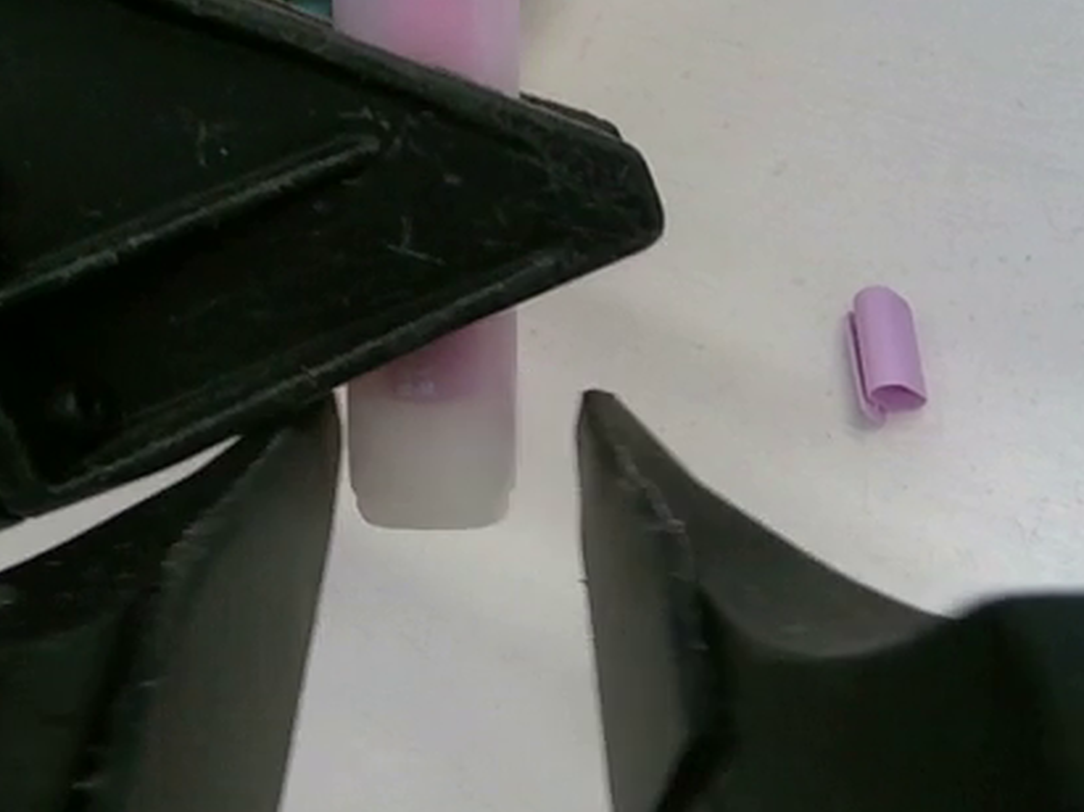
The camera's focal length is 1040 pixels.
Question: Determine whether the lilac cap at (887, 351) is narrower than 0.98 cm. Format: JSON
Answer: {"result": false}

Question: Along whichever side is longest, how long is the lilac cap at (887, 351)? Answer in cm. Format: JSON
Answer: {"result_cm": 4.3}

